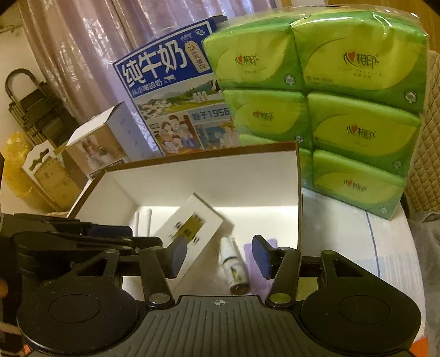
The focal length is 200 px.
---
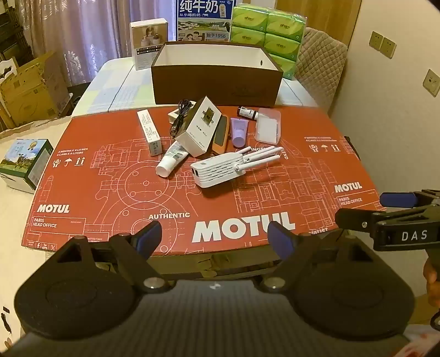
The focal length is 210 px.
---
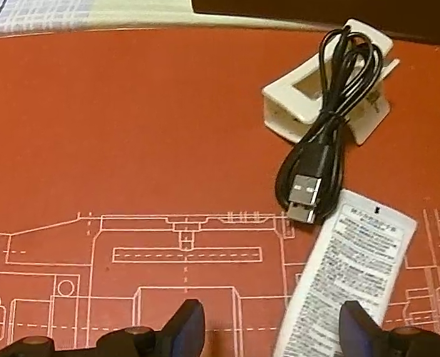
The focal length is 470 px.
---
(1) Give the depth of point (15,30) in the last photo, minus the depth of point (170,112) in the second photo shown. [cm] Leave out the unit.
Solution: -18.8
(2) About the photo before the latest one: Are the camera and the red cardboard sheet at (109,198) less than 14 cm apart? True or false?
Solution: False.
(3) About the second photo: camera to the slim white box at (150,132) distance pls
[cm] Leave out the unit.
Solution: 40.6
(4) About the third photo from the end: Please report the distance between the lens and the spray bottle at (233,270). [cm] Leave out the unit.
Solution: 24.0
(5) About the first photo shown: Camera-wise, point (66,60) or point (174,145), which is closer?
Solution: point (174,145)
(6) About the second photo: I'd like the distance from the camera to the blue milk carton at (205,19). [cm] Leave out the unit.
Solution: 63.4
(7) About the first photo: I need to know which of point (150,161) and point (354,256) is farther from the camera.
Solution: point (150,161)
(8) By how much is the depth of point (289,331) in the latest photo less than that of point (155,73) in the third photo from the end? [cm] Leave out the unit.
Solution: 13.9
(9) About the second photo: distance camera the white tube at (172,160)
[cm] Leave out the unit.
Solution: 38.0
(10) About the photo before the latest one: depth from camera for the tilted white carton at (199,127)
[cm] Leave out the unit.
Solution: 40.4
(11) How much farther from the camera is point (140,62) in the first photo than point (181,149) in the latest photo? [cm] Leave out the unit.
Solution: 6.2
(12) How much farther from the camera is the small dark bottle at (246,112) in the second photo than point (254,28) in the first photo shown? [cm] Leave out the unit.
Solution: 33.8
